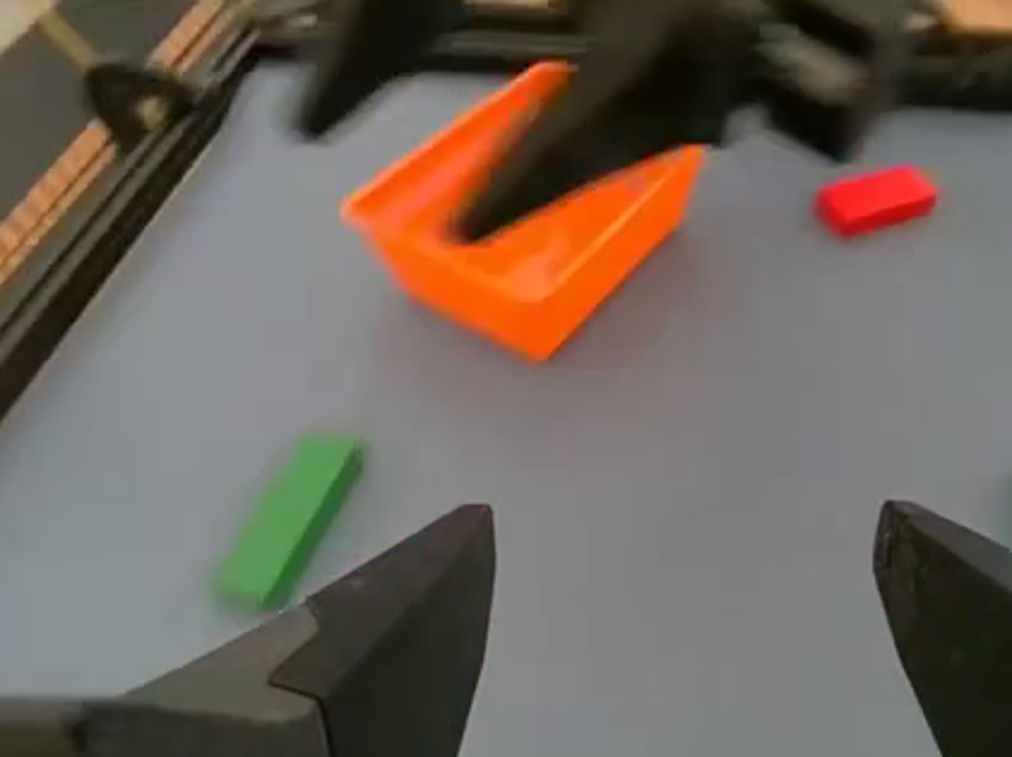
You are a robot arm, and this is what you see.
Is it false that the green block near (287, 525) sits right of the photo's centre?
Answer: Yes
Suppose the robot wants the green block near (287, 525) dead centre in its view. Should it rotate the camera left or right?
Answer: Left
